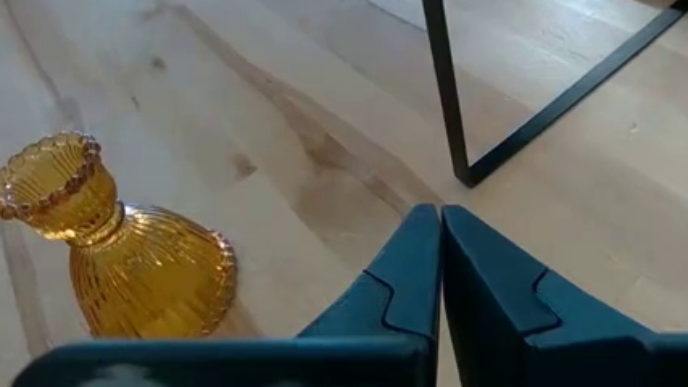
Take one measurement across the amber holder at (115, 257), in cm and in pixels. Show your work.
Actual size ≈ 10.5 cm
Edges: (0, 167), (215, 329)
Size in the image = √((215 − 0)² + (329 − 167)²) = 269 px
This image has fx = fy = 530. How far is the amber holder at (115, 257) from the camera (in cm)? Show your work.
Distance from the camera = focal length × actual size / size in the image = 530 × 10.5 / 269 = 20.7 cm
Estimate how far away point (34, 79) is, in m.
0.40
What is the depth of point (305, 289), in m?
0.24
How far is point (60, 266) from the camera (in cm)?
27.1
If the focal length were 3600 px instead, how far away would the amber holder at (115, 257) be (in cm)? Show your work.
Distance from the camera = focal length × actual size / size in the image = 3600 × 10.5 / 269 = 140.5 cm
